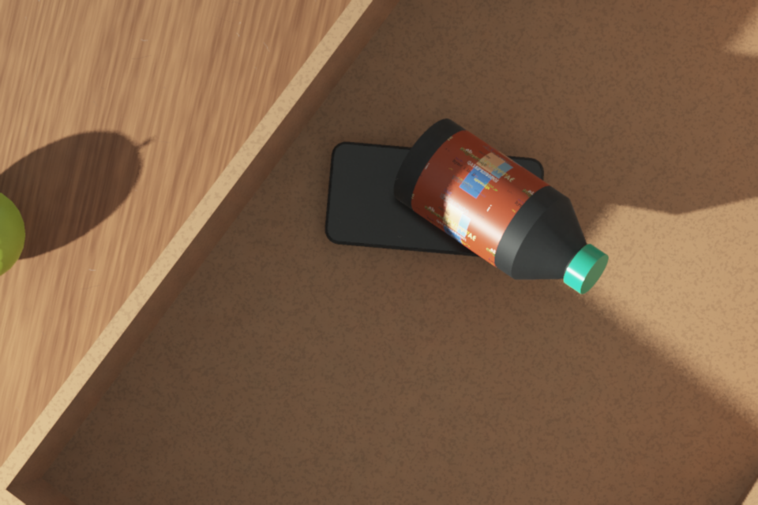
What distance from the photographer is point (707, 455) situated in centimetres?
174.2

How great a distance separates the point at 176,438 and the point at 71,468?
7.3 cm

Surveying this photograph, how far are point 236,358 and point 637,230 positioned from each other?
281mm

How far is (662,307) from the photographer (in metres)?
1.746

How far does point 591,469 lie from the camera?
5.713 feet

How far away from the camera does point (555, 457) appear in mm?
1742

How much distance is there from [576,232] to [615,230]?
3.59 inches

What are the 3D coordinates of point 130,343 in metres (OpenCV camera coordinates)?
(-0.158, 0.058, 1.671)

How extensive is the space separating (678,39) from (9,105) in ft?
1.478

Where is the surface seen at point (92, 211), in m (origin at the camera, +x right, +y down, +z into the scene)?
(-0.191, -0.027, 1.752)

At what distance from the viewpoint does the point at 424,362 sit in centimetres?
174.5

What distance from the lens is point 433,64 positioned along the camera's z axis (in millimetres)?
1753

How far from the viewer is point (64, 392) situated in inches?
62.09

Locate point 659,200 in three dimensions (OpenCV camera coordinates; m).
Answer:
(0.187, -0.035, 1.749)

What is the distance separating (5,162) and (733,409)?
513 millimetres

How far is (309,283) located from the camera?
1.747 m

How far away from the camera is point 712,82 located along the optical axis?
1.753 meters

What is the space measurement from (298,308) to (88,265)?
0.144m
